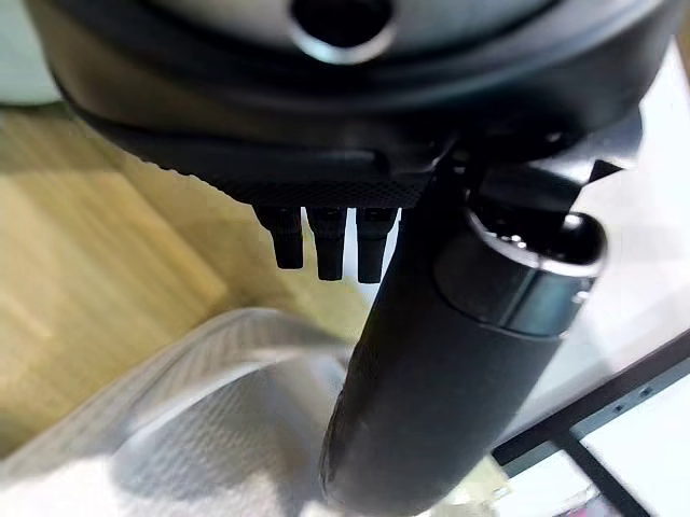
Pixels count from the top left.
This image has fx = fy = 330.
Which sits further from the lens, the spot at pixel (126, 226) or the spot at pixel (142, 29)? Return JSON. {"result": "spot at pixel (126, 226)"}
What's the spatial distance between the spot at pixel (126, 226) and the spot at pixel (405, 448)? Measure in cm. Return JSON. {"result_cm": 14.4}
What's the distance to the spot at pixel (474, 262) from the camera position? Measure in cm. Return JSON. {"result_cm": 5.4}
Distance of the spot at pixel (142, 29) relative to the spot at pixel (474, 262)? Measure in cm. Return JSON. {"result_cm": 5.5}
